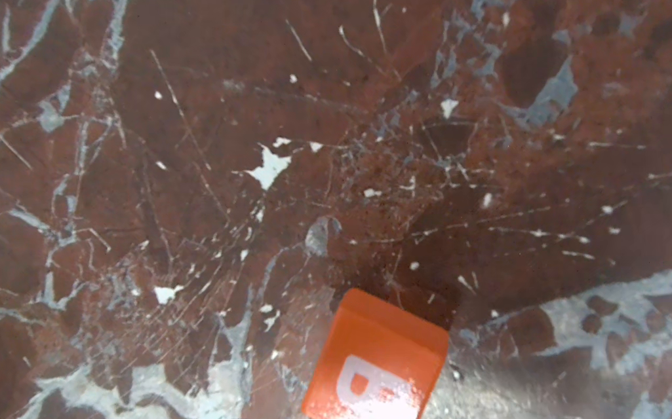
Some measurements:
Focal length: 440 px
Please determine whether the spot at x=132, y=206 is closer to the camera than the orange-red cube located at x=375, y=372.

No.

Is the camera more than 300 mm away from the spot at x=272, y=391?

No.

what depth is the spot at x=277, y=11 at
(Unit: mm)

120

How far is the spot at x=379, y=276 from where the picture was taken in mm?

124

